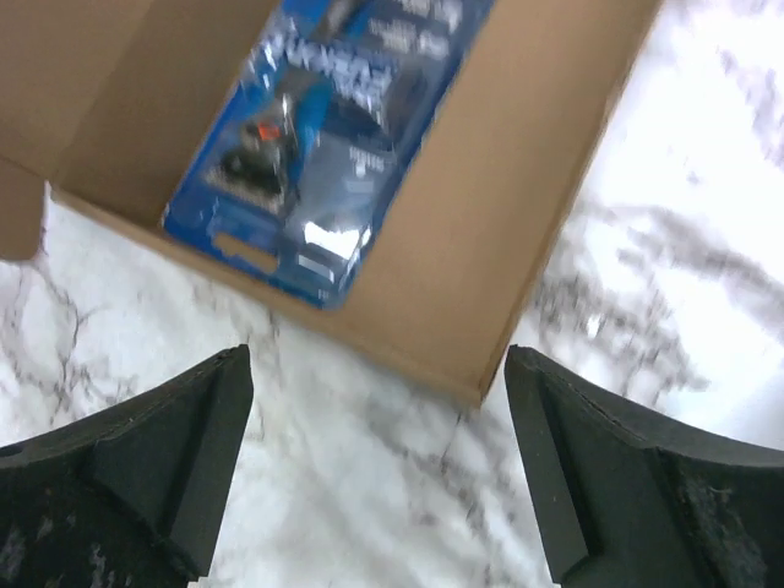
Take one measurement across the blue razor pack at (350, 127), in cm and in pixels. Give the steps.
Actual span: about 9.0 cm
Opposite edges: (242, 73), (412, 158)
Span in pixels = sqrt((412 - 242)^2 + (158 - 73)^2) = 190 px
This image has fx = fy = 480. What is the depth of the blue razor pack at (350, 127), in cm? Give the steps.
Depth = focal length * actual span / span in pixels = 480 * 9.0 / 190 = 22.7 cm
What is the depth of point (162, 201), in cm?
23.7
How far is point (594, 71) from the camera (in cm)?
23.3
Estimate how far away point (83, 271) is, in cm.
24.2
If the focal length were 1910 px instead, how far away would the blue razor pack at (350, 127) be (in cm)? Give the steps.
Depth = focal length * actual span / span in pixels = 1910 * 9.0 / 190 = 90.5 cm
